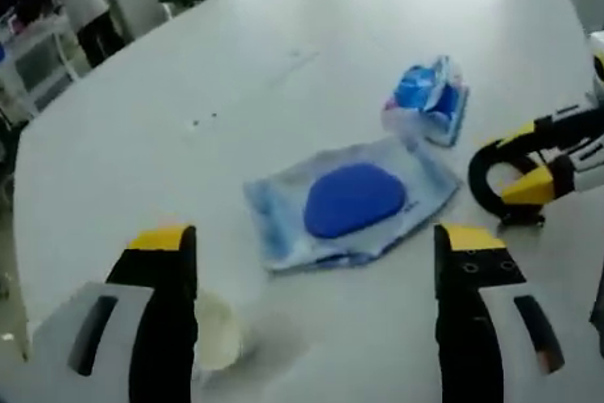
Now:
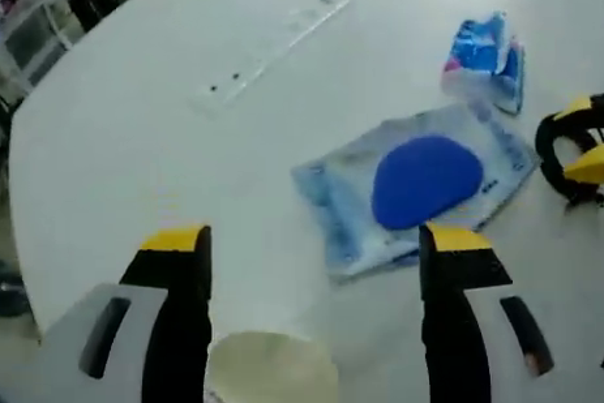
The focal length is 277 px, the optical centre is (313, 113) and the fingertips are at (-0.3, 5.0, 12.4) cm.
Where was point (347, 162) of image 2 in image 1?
[286, 182]
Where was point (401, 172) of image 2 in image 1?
[330, 192]
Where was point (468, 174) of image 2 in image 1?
[391, 195]
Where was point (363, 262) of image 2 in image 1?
[289, 261]
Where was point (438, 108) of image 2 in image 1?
[373, 141]
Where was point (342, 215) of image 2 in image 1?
[278, 223]
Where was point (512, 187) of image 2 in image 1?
[433, 207]
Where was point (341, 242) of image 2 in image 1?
[275, 244]
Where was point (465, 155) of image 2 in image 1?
[389, 180]
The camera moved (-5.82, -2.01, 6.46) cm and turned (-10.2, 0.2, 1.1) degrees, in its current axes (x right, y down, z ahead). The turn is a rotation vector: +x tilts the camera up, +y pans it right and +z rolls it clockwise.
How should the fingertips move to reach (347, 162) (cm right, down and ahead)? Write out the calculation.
Same point in image 1: (286, 182)
Lens distortion: small
Without the rotation = (286, 182) rotated by (10.2, -0.2, -1.1) degrees = (287, 132)
Disparity in x = 287 - 347 = -60 px
Pixels from centre = 287 - 313 = -26 px
Depth = (focal length * move right - pixels from centre * move ahead) / disparity = (277 * (-5.82) - (-26) * 6.46) / (-60) = (-1612.14 - (-167.96)) / (-60) = -1444.18 / (-60) = 24.1 cm
Right of the camera = (x - centre x) * depth / focal length = (347 - 313) * 24.1 / 277 = 3.0 cm
Down from the camera = (y - centre y) * depth / focal length = (162 - 113) * 24.1 / 277 = 4.3 cm
Offset = (right, down, depth) - fingertips = (3.0, 4.3, 24.1) - (-0.3, 5.0, 12.4) = (3.3, -0.7, 11.7) cm
Between the fingers? no
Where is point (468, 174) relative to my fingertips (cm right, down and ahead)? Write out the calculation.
Same point in image 1: (391, 195)
Lens distortion: too large to triangulate
Depth by eye ≈ 21.3 cm
Right of the camera ≈ 13.7 cm
Down from the camera ≈ 5.4 cm
Offset = (right, down, depth) - fingertips = (13.7, 5.4, 21.3) - (-0.3, 5.0, 12.4) = (14.0, 0.4, 8.9) cm
Between the fingers? no
